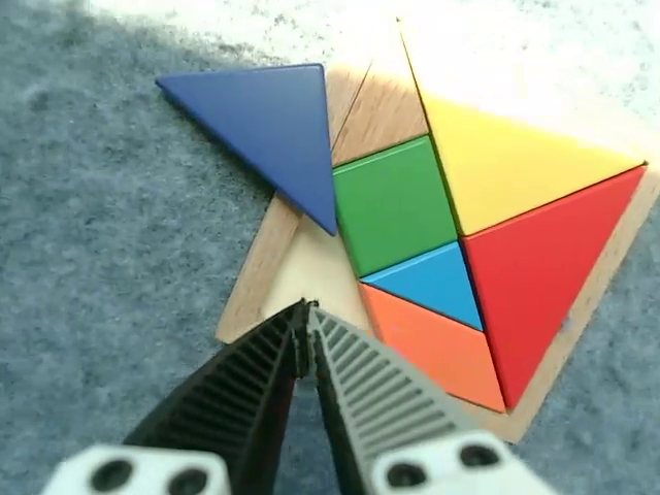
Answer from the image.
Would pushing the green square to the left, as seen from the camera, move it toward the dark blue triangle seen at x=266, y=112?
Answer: yes
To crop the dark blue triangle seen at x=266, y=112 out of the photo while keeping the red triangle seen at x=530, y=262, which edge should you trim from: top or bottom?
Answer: top
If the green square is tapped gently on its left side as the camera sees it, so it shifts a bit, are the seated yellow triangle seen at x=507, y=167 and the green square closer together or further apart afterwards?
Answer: closer together
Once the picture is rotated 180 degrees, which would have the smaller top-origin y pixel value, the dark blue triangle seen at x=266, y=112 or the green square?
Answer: the green square
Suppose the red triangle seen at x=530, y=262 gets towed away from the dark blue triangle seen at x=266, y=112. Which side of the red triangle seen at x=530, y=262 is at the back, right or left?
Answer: left
